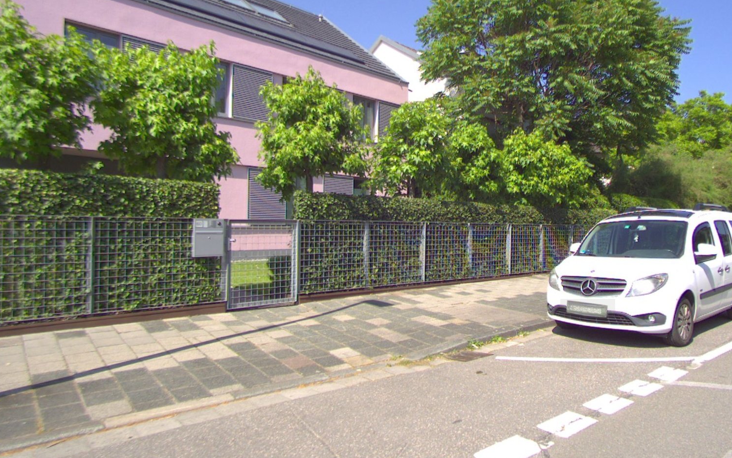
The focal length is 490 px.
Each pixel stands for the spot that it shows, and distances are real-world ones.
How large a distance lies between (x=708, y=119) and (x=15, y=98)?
113 ft

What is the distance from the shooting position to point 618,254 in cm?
669

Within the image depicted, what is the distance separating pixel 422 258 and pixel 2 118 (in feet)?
23.2

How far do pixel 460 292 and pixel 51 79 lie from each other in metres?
7.28

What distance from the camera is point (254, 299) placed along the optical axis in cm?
860

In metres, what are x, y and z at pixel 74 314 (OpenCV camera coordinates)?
(-3.66, 1.04, 6.36)

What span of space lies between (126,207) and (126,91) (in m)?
1.81

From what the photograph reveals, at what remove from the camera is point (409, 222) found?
9.84m

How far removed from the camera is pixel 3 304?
602 cm

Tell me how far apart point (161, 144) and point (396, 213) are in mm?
4405

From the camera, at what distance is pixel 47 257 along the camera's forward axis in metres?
6.26

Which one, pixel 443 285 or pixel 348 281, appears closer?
pixel 348 281

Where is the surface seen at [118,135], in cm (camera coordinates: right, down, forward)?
(-349, -127, 708)

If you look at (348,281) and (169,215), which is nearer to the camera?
(169,215)

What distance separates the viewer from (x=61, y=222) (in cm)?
629

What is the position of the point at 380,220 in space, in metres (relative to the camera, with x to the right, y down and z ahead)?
(0.30, -0.16, 9.43)

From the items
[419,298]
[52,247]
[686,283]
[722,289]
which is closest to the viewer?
[686,283]

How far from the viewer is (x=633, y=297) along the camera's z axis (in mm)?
5795

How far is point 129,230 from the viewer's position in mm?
6757

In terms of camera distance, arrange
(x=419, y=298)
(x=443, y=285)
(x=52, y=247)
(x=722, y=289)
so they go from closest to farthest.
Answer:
(x=52, y=247)
(x=722, y=289)
(x=419, y=298)
(x=443, y=285)

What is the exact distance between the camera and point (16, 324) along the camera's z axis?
5.98m

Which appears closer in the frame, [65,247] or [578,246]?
[65,247]

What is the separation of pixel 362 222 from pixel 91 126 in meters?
4.47
